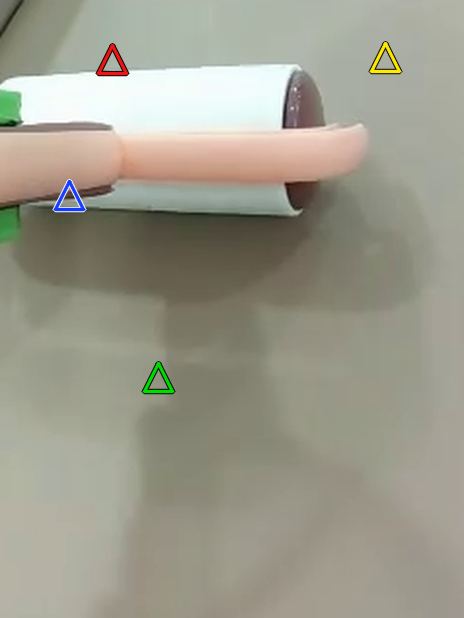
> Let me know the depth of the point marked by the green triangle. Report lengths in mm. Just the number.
197
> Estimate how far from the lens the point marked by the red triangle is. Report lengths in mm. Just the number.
285
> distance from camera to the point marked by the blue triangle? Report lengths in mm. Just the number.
151
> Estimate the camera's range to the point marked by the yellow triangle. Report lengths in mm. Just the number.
245
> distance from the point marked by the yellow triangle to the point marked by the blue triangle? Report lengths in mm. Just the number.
149
